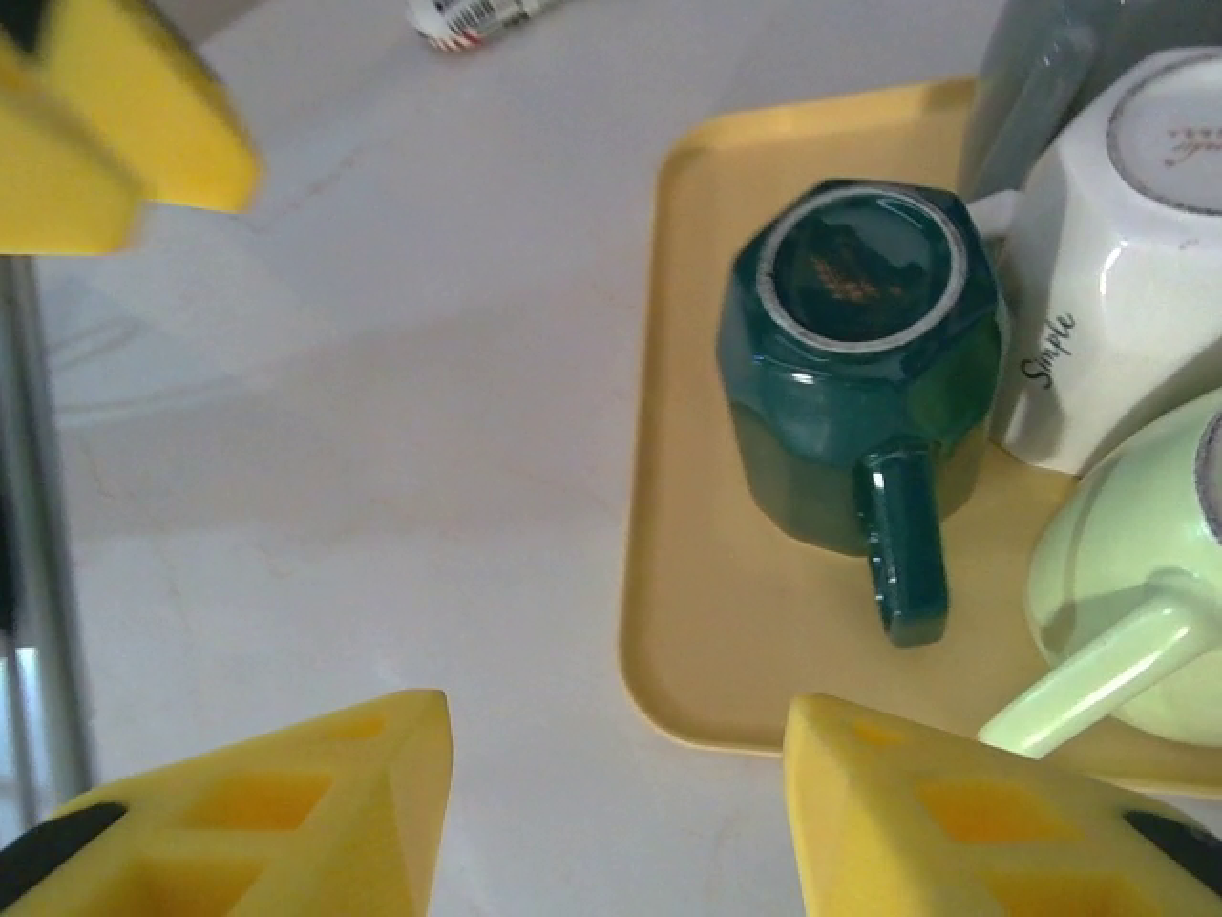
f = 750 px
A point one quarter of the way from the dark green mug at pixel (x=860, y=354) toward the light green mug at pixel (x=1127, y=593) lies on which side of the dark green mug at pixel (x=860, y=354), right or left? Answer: right
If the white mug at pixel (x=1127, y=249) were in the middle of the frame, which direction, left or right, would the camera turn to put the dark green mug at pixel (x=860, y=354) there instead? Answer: left
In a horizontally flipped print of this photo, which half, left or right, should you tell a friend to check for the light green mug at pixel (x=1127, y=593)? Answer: left
